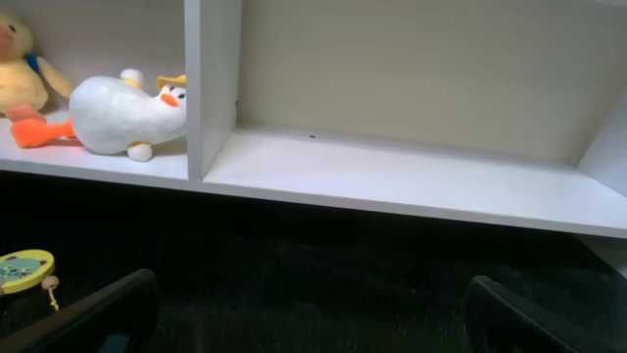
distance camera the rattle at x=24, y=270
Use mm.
281 millimetres
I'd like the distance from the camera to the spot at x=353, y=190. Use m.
0.32 metres
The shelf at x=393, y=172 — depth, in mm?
375 millimetres
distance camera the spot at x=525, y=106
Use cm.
47 centimetres
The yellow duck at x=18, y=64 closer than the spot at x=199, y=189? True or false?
false
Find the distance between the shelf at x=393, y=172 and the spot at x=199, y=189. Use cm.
21 centimetres
